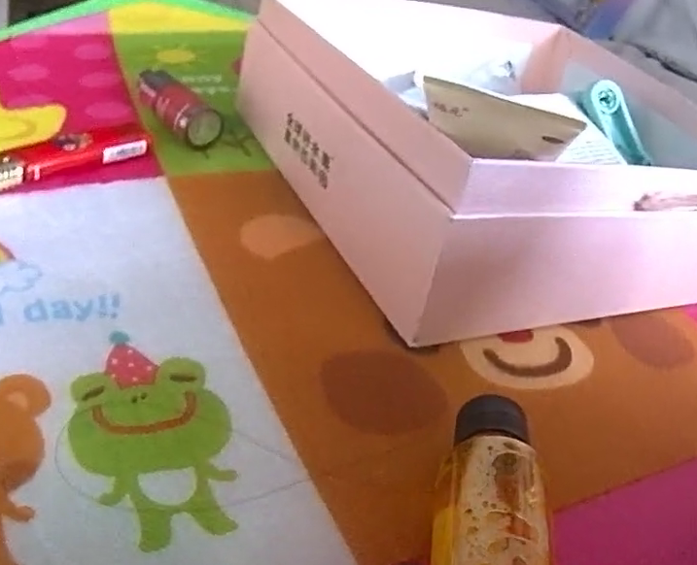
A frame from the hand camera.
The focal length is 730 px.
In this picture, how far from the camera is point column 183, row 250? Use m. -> Its depth is about 0.262 metres.
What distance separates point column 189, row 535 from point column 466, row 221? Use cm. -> I get 11.7 centimetres.
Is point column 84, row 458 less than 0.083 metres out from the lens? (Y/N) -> N
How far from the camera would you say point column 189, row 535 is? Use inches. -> Roughly 6.5 inches.
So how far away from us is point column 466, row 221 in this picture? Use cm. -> Roughly 21.4 centimetres.
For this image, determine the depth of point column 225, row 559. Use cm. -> It's about 16.1 centimetres away.
